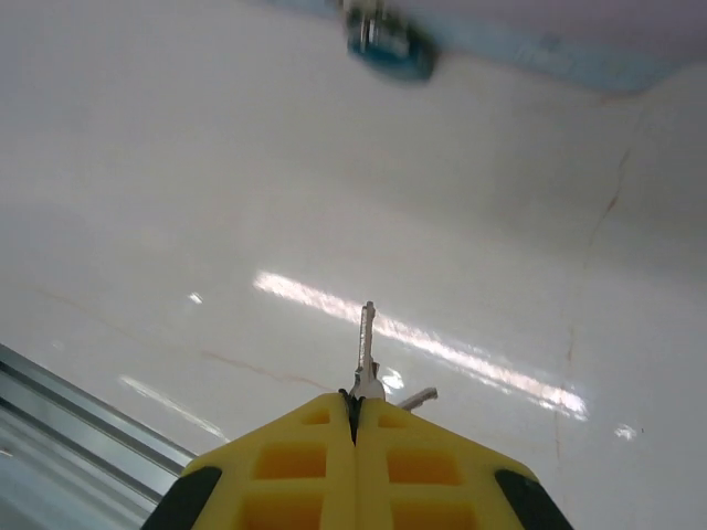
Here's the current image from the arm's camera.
Which object, the tin located at (552, 61) or the surface at (386, 257), has more distance to the camera?
=> The surface at (386, 257), by depth.
What is the distance between the camera and the padlock located at (389, 45)?
=> About 6.1 in.
Tell me the distance from the viewpoint to the surface at (161, 297).
=> 9.0 in, roughly.
Tell me: the surface at (415, 387) or the surface at (360, 41), which is nearer the camera?
=> The surface at (360, 41) is closest.
